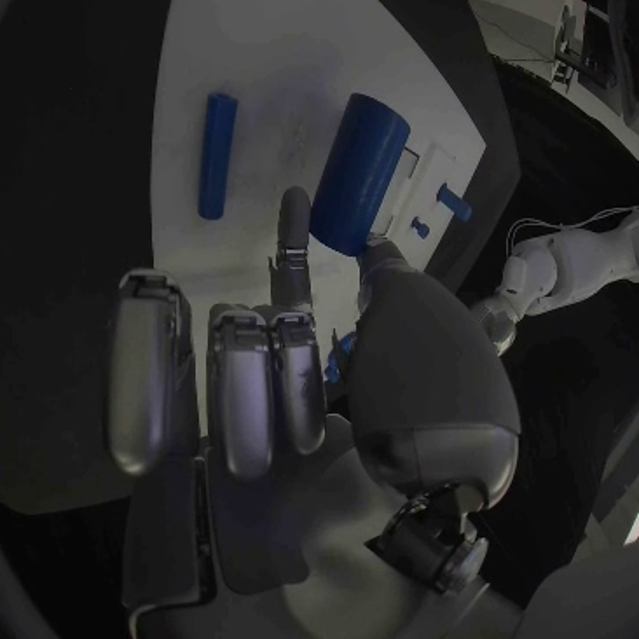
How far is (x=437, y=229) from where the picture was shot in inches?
12.14

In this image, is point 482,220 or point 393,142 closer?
point 393,142

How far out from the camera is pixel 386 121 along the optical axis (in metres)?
0.08

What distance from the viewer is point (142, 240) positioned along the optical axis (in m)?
0.11

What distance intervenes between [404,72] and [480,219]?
1.419 ft

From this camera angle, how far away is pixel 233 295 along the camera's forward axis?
0.527 feet

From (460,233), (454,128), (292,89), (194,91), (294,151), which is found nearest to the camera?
(194,91)

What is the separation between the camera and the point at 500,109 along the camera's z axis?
23.0 cm

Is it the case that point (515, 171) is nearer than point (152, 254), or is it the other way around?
point (152, 254)

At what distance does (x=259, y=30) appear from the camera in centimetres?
7.5

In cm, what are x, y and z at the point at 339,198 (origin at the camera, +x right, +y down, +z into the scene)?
(0.9, -4.3, 9.9)

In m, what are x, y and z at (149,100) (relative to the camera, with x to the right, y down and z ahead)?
(-0.080, -0.078, 0.071)

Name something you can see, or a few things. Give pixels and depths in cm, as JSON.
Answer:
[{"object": "blue cylinder", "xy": [357, 173], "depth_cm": 9.4}]

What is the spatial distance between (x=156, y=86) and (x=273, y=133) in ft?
0.22

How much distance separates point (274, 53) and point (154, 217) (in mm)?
96

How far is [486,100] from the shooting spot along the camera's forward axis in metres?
0.20

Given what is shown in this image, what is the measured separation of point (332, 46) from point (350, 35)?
1.4 centimetres

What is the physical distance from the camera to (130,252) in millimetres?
109
